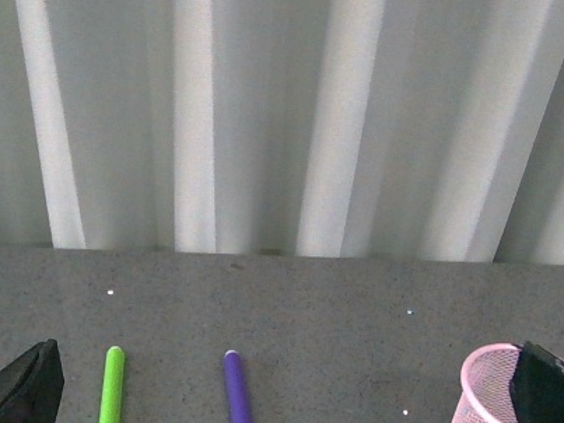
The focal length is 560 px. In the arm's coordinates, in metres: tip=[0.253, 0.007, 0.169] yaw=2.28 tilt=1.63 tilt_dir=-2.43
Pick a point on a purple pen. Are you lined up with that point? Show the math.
Purple pen: at (240, 419)
Going straight down, the gripper lands: below the image
Error right in the image ≈ 0.005 m
Error up in the image ≈ 0.249 m
Image right, in the arm's axes = (cos(yaw), sin(yaw)) = (cos(2.28), sin(2.28)) = (-0.651, 0.759)
Image up, in the arm's axes = (-sin(yaw), cos(yaw)) = (-0.759, -0.651)
Move = error right · image right + error up · image up = 0.005 · (-0.651, 0.759) + 0.249 · (-0.759, -0.651) = (-0.192, -0.158) m
Target = tip + move = (0.253, 0.007) + (-0.192, -0.158) = (0.061, -0.151) m
Length of the move = √((-0.192)² + (-0.158)²) = 0.249 m
Lined up (within 0.02 m)? 0.249 ≥ 0.02, so no
